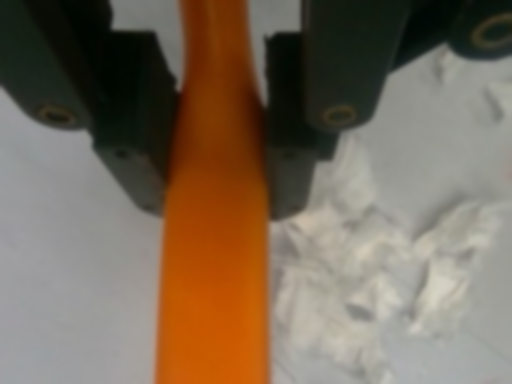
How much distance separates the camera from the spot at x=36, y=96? ~68 mm
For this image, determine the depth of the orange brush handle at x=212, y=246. ~84 mm
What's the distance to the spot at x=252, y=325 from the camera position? ~81 mm
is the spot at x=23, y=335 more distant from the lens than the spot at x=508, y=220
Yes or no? no
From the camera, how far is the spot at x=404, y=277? ~243 mm
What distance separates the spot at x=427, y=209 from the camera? ~237 mm
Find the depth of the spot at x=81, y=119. ~74 mm
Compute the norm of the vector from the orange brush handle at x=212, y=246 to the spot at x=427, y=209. ~185 mm
